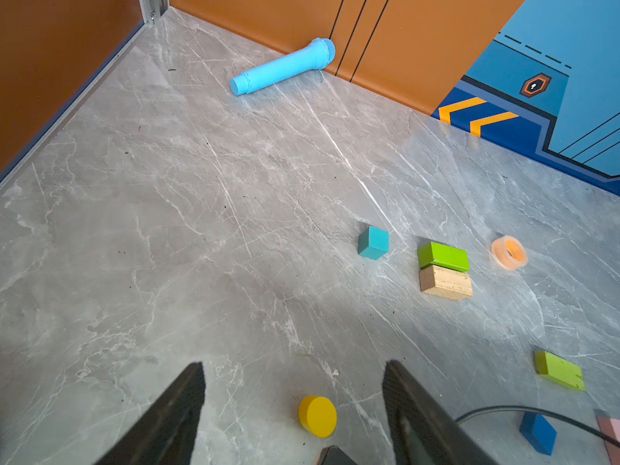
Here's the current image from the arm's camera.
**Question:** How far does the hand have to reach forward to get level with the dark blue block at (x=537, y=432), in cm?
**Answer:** 11.1cm

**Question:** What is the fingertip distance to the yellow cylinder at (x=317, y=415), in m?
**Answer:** 0.190m

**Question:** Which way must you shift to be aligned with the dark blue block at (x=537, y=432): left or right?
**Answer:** right

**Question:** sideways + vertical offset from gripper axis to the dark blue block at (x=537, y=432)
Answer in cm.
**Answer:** right 29.2cm, then down 25.6cm

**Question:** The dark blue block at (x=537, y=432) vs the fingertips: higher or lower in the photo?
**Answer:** lower

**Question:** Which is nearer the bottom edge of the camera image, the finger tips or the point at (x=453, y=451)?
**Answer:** the point at (x=453, y=451)

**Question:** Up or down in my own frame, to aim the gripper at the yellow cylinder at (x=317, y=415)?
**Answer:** down

